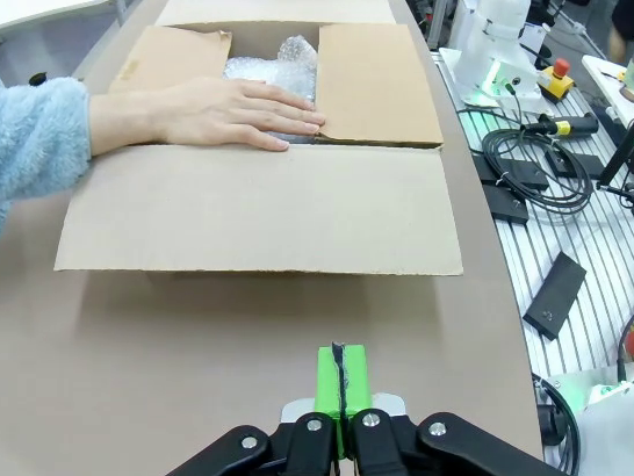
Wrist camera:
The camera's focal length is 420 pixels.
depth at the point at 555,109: 87.6 centimeters
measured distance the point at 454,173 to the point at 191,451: 42.7 centimeters
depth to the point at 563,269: 59.1 centimeters
